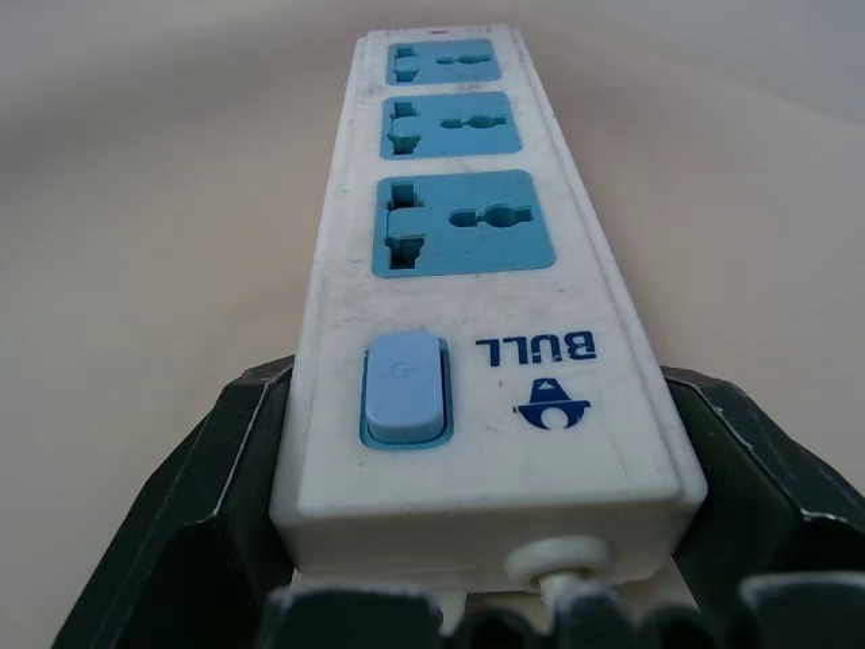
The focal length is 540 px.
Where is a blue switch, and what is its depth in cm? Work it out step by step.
Pixel: (403, 391)
Edge pixels: (365, 388), (443, 388)
Apparent size = 443 - 365 = 78 px
Actual size ≈ 1.1 cm
Depth = focal length × actual size / apparent size = 540 × 1.1 / 78 = 7.6 cm
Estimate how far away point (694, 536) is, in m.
0.07
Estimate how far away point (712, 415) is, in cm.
6.9
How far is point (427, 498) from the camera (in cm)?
6.5
